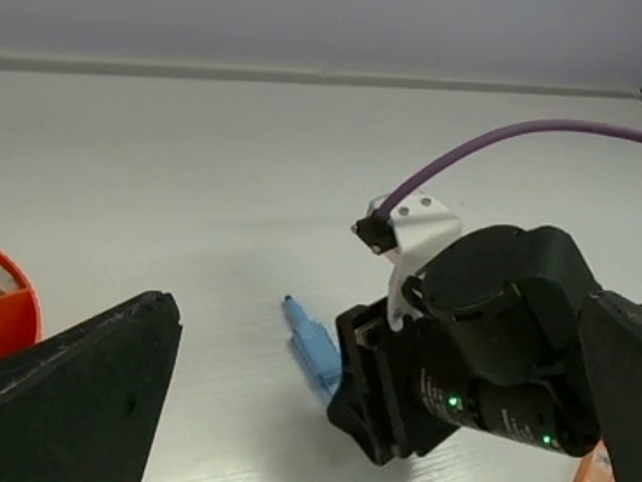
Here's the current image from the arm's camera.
Q: quick q: the spot at pixel x=406, y=122 farther from cam than the spot at pixel x=268, y=244? Reply YES or NO.
A: YES
Q: If you measured straight from the spot at pixel x=107, y=159 to the spot at pixel x=594, y=192 with a ruler, what would you get? Answer in a sentence.
A: The vector from the spot at pixel x=107, y=159 to the spot at pixel x=594, y=192 has a length of 51.6 cm.
Q: Answer this for the image: the spot at pixel x=94, y=218 closer to the camera than the spot at pixel x=359, y=4? Reply YES or NO.
A: YES
Q: What's the depth to the spot at pixel x=594, y=192? Answer in a sentence.
A: From the look of it, the spot at pixel x=594, y=192 is 75.2 cm from the camera.
